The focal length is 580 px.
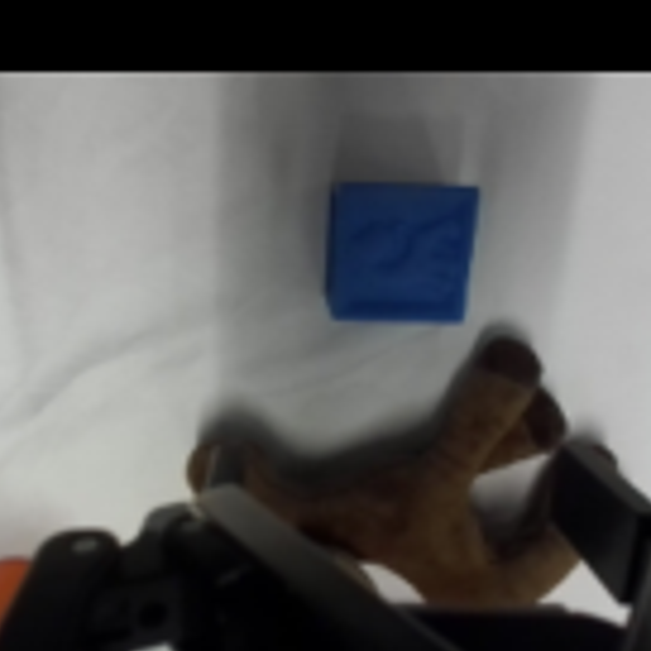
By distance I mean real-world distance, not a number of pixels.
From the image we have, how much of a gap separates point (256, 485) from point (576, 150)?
0.22 meters

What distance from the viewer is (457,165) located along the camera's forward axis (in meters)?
0.29

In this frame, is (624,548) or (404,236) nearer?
(624,548)

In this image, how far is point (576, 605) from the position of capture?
1.127 feet

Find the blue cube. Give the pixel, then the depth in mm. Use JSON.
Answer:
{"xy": [404, 251], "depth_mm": 248}

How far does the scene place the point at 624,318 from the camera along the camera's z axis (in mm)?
309

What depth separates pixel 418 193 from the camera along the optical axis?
9.66 inches

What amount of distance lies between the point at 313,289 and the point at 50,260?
0.13m

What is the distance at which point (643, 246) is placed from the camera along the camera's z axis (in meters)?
0.30

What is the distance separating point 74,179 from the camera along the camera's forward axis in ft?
0.90

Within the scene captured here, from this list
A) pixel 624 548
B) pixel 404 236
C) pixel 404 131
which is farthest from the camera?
pixel 404 131

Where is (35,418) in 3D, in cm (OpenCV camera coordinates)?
(-15.5, 5.0, 29.6)

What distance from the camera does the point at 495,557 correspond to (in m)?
0.28

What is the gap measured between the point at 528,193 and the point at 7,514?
0.32m

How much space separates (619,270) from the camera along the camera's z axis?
304 millimetres

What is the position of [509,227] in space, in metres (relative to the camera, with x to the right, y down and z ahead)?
(0.089, -0.047, 0.295)

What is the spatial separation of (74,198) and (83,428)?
0.389 feet

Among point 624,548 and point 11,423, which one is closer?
point 624,548
